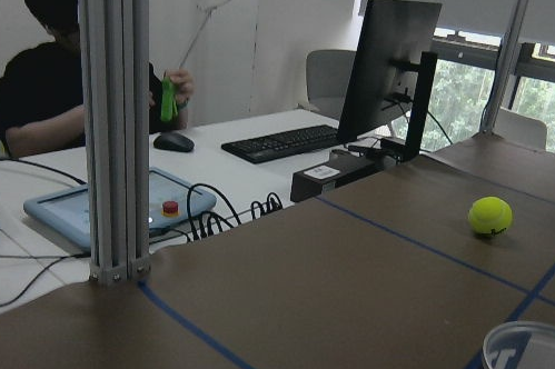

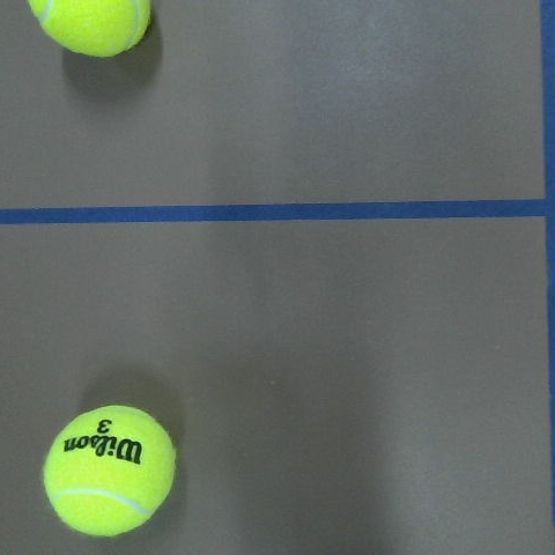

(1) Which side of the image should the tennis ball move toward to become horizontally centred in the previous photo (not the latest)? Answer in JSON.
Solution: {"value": "left"}
